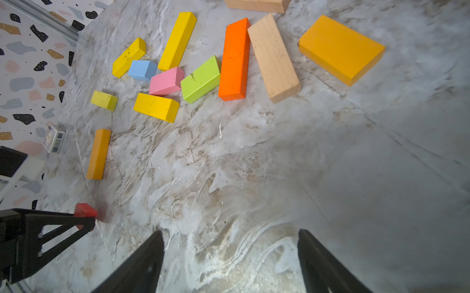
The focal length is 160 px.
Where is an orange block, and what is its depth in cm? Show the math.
Pixel: (234, 72)
Edge pixels: (231, 100), (239, 20)
Size in pixels = √((239 - 231)² + (100 - 20)²) = 80 px
True size ≈ 9.1 cm
Depth = focal length × true size / size in pixels = 160 × 9.1 / 80 = 18.2 cm
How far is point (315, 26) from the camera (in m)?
0.15
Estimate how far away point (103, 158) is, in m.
0.32
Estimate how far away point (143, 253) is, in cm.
7.6
